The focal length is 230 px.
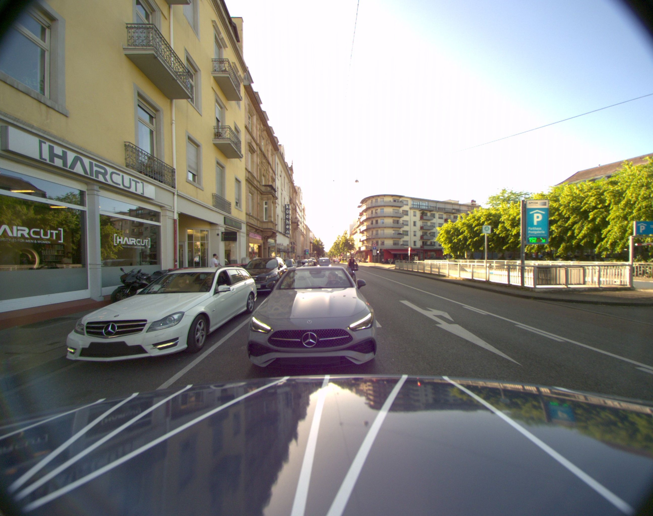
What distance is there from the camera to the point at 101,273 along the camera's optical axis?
7104mm

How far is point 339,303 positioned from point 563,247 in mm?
24483

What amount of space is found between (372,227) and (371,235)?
271 centimetres

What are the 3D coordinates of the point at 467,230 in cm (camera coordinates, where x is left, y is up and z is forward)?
(-1805, 391, 2960)

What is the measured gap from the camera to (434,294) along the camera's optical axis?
10346 mm

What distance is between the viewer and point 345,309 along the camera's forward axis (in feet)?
11.6

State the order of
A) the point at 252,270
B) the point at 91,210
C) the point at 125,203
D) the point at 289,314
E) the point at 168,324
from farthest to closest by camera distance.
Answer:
the point at 252,270, the point at 125,203, the point at 91,210, the point at 168,324, the point at 289,314

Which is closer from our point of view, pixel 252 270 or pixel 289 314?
pixel 289 314

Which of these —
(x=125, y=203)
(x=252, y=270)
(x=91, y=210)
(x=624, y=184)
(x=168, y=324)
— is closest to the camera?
(x=168, y=324)

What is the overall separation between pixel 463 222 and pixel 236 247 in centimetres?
2817

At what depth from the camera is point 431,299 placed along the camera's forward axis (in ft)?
29.6

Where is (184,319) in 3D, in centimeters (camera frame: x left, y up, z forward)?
(236, -96, 378)

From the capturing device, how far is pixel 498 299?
9056 millimetres

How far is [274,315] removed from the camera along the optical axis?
3.35 meters

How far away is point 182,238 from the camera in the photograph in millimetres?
13340

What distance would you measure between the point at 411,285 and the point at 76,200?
1447 centimetres

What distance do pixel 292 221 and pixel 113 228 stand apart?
33.5 metres

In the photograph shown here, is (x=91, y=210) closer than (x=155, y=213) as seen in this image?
Yes

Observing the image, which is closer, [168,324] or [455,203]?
[168,324]

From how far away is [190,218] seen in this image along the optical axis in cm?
1337

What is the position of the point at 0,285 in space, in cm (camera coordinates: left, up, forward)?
(697, -52, 488)

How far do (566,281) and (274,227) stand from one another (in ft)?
74.8

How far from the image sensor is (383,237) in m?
61.2
